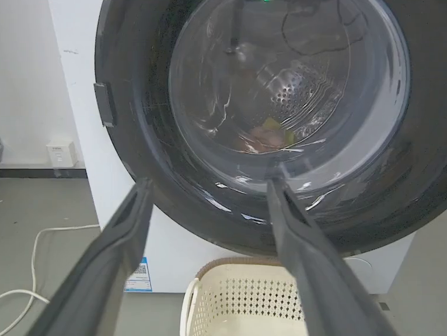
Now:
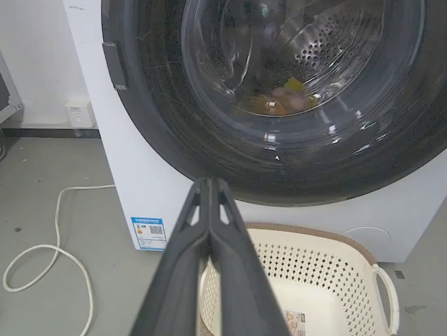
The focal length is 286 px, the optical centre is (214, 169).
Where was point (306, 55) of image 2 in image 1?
[281, 98]
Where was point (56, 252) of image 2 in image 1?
[32, 298]
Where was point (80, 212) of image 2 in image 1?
[58, 255]
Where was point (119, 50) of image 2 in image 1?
[109, 91]
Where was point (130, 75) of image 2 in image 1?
[119, 114]
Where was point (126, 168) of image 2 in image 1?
[111, 205]
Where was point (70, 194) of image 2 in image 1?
[47, 235]
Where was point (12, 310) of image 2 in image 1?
out of view
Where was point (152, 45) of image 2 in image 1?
[141, 87]
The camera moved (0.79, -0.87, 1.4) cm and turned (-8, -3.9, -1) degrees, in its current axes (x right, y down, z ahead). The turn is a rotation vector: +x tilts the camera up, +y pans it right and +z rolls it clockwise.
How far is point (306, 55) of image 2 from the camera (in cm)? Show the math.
Same point in image 1: (281, 98)
Lens distortion: small
Corrected for the turn = (281, 98) rotated by (8, 3.9, 1) degrees = (307, 53)
Disparity in y = 53 - 55 = -2 px, too small to triangulate
Depth by eye ≈ 40.7 cm
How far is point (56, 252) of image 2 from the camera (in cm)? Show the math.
Same point in image 1: (32, 298)
Lens distortion: small
Corrected for the turn = (32, 298) rotated by (8, 3.9, 1) degrees = (65, 246)
Disparity in x = 65 - 56 = 9 px, too small to triangulate
Depth by eye ≈ 71.0 cm
